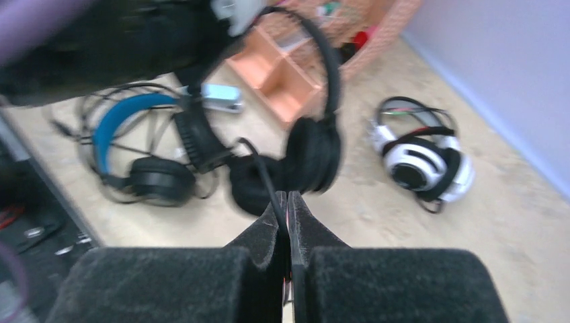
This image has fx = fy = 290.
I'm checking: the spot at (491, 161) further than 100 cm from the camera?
no
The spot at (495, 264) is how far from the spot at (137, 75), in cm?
The distance from the spot at (137, 75) to the spot at (495, 264) is 63.3 cm.
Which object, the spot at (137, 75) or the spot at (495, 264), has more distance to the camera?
Of the spot at (137, 75) and the spot at (495, 264), the more remote from the camera is the spot at (495, 264).
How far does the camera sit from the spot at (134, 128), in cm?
From where the picture was taken, the spot at (134, 128) is about 50.9 cm away.
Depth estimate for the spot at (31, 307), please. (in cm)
The distance from the camera to the spot at (31, 307) is 41.1 cm.
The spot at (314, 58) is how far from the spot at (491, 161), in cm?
The vector from the spot at (491, 161) to the spot at (314, 58) has a length of 41.6 cm.
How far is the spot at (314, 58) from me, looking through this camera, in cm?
The spot at (314, 58) appears at a camera distance of 59.6 cm.
